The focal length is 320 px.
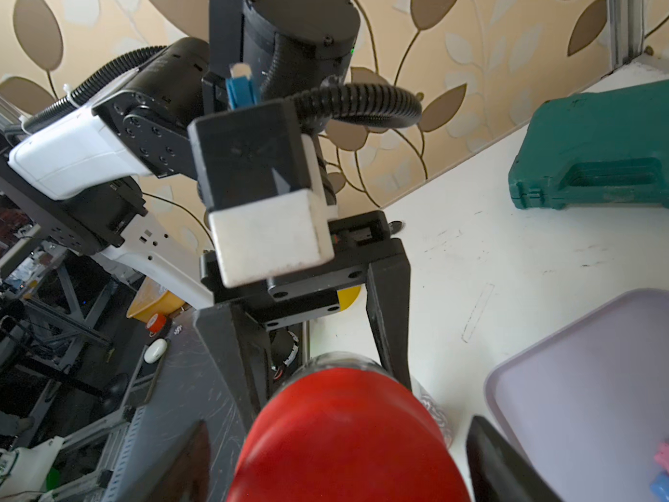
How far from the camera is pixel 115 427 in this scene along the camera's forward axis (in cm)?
77.5

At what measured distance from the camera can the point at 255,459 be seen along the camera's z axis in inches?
3.30

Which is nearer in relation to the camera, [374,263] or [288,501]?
[288,501]

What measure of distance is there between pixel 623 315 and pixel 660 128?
0.739ft

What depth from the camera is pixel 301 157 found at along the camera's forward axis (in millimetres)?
86

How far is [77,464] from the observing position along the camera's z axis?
2.641 feet

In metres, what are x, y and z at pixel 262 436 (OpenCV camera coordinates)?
(-0.019, 0.047, 0.087)

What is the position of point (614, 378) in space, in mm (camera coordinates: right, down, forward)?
(277, 118, 323)

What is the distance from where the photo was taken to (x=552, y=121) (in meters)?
0.506

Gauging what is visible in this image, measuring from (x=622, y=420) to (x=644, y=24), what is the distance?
2.159 feet

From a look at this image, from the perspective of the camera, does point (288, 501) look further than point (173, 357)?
No

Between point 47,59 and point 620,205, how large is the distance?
0.936 m

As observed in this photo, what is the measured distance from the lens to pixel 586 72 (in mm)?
641

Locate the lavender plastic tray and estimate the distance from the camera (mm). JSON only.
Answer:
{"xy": [610, 382], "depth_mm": 323}

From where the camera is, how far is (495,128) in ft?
2.275

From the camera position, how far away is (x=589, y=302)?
379mm

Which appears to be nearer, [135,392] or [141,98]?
[141,98]

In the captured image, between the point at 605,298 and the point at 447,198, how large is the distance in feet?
0.981
